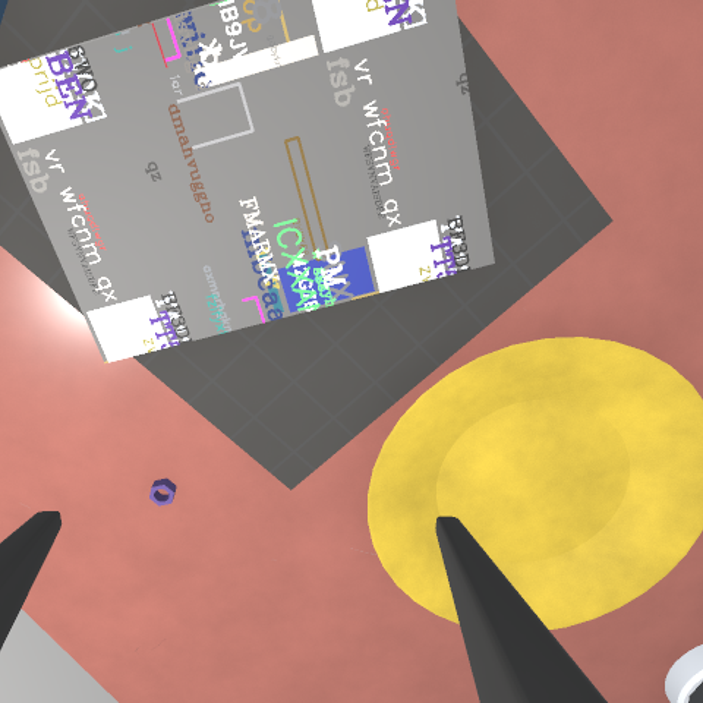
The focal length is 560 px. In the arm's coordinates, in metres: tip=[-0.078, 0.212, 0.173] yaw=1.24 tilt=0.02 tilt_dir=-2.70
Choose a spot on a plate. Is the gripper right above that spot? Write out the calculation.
Plate: at (549, 476)
Where the gripper would land: (287, 287)
Offset right in the image ≈ 0.187 m
Offset up in the image ≈ -0.135 m
Image right, in the arm's axes = (cos(yaw), sin(yaw)) = (cos(1.24), sin(1.24)) = (0.325, 0.946)
Image up, in the arm's axes = (-sin(yaw), cos(yaw)) = (-0.946, 0.325)
Move = offset right × image right + offset up × image up = 0.187 × (0.325, 0.946) + (-0.135) × (-0.946, 0.325) = (0.188, 0.133) m
Target = tip + move = (-0.078, 0.212) + (0.188, 0.133) = (0.110, 0.345) m
Distance to move = √(0.188² + 0.133²) = 0.230 m
Lined up (within 0.02 m)? 0.230 ≥ 0.02, so no
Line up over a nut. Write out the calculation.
Nut: at (160, 497)
Where the gripper would land: (287, 287)
Offset right in the image ≈ -0.088 m
Offset up in the image ≈ -0.159 m
Image right, in the arm's axes = (cos(yaw), sin(yaw)) = (cos(1.24), sin(1.24)) = (0.325, 0.946)
Image up, in the arm's axes = (-sin(yaw), cos(yaw)) = (-0.946, 0.325)
Move = offset right × image right + offset up × image up = -0.088 × (0.325, 0.946) + (-0.159) × (-0.946, 0.325) = (0.122, -0.135) m
Target = tip + move = (-0.078, 0.212) + (0.122, -0.135) = (0.044, 0.077) m
Distance to move = √(0.122² + (-0.135)²) = 0.182 m
Lined up before the move (within 0.02 m)? 0.182 ≥ 0.02, so no
